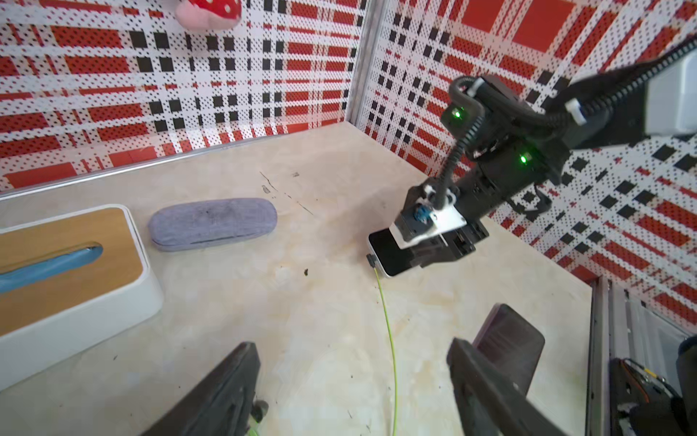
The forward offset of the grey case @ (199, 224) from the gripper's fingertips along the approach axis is 22.6cm.
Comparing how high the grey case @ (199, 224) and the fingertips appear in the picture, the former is higher.
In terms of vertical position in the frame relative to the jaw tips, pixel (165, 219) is further up.
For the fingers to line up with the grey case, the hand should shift 20.4cm to the left.
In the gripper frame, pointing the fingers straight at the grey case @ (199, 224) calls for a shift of 20.4cm to the left and 7.1cm down.
